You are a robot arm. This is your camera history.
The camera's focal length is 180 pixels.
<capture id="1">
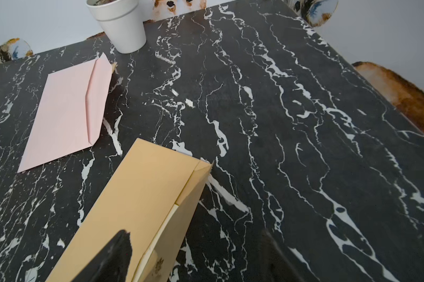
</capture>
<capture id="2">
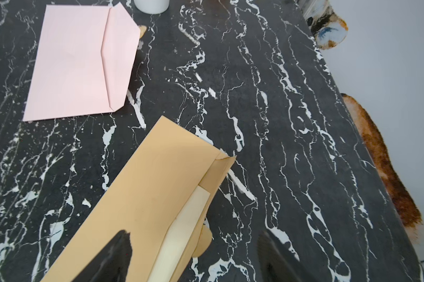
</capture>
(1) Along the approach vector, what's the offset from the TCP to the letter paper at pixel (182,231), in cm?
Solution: 7.1 centimetres
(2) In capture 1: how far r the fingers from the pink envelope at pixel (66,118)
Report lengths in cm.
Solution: 29.9 centimetres
